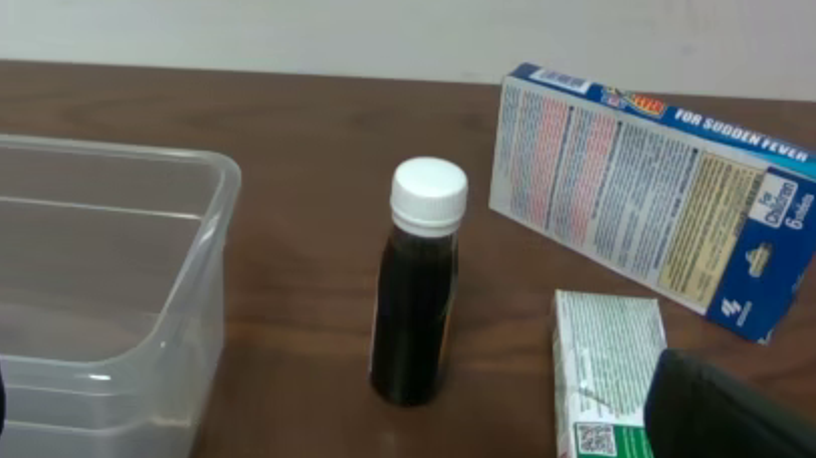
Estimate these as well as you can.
Comparing distances from the fingertips to the white cap and to the blue-and-white box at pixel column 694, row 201, the shorter one belongs to the white cap.
